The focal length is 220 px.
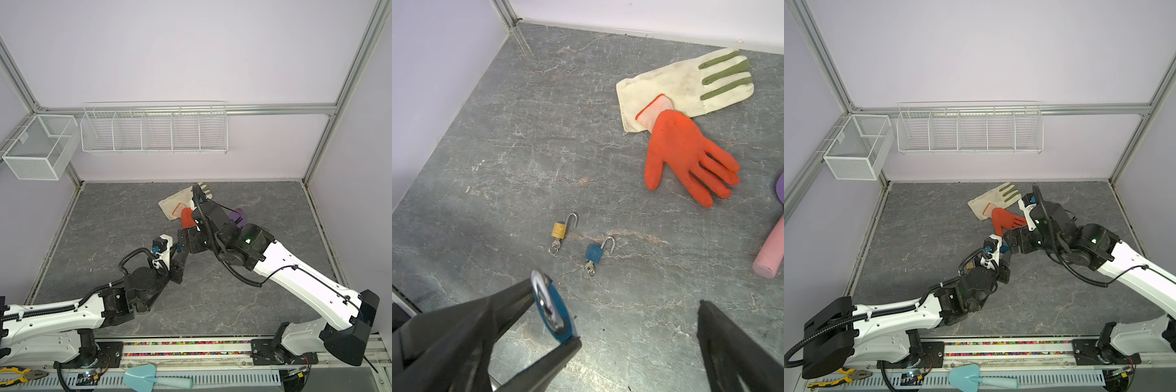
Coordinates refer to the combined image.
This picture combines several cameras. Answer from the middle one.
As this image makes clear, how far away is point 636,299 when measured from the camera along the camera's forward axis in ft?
1.133

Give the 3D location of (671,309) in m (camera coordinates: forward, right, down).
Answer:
(0.328, 0.125, 0.158)

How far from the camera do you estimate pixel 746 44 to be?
43.5cm

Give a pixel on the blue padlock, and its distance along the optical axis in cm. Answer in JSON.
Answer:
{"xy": [555, 319], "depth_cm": 13.3}

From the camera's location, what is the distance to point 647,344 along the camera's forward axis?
0.324 m

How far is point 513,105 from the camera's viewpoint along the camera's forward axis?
0.551 metres

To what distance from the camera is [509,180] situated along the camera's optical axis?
1.579 feet

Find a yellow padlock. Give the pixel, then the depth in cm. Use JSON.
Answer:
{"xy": [560, 230], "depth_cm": 40.3}

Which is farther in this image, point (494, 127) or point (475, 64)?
point (475, 64)

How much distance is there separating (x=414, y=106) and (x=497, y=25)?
1.093 feet

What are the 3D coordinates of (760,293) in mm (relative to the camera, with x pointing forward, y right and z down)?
(305, 243, 129)

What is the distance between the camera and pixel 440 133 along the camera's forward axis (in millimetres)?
605

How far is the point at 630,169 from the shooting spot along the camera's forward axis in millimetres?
414

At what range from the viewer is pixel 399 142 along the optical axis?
1.778ft

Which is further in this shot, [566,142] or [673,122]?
[566,142]

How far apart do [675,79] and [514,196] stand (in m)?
0.400

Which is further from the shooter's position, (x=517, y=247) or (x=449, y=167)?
(x=449, y=167)

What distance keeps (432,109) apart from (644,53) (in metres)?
0.547

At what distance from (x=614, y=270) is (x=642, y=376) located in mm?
136
